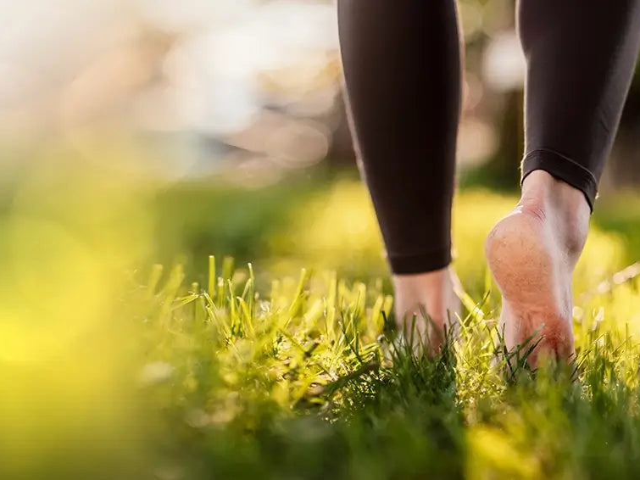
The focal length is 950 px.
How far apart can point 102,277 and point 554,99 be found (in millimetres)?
574

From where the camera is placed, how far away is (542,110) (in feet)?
3.47

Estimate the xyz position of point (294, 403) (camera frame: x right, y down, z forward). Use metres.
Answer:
(-0.03, 0.16, 0.94)

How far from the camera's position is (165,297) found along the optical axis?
1137 mm

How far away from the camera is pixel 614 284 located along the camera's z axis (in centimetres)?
157

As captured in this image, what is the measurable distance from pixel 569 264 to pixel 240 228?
1.88 meters

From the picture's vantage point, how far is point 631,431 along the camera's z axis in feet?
2.53

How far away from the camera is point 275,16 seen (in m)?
9.00

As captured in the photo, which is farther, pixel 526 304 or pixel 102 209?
pixel 526 304

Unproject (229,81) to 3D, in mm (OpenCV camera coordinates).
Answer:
(-883, -1542, 9247)

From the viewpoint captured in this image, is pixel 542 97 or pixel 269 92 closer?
pixel 542 97

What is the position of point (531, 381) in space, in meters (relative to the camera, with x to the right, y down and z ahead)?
(0.21, 0.14, 0.92)

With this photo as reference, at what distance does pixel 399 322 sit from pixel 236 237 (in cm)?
159

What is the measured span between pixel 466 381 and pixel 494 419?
0.14m

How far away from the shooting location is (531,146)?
108cm

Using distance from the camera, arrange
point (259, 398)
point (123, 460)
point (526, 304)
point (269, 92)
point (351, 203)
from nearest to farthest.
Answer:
point (123, 460), point (259, 398), point (526, 304), point (351, 203), point (269, 92)

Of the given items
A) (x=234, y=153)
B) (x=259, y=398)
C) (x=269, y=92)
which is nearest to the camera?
(x=259, y=398)

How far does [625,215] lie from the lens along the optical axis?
145 inches

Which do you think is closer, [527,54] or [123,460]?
[123,460]

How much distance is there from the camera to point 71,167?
0.67 meters

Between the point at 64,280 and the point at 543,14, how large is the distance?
0.68m

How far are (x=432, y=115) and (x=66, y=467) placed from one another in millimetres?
665

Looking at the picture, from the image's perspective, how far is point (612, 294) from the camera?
1517 millimetres
